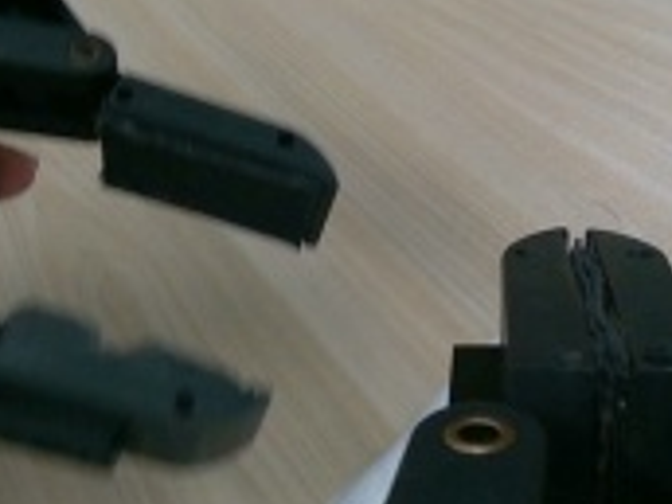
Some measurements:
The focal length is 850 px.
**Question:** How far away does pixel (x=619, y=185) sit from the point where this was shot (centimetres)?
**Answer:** 19.9 cm

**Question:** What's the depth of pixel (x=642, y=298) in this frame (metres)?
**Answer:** 0.076 m

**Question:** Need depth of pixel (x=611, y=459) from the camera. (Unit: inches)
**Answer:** 2.7 in

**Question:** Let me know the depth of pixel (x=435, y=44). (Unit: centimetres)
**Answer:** 25.1 cm

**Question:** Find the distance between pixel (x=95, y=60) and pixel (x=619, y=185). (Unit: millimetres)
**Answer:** 119 mm

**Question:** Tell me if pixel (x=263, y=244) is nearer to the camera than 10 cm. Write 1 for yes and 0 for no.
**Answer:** 0

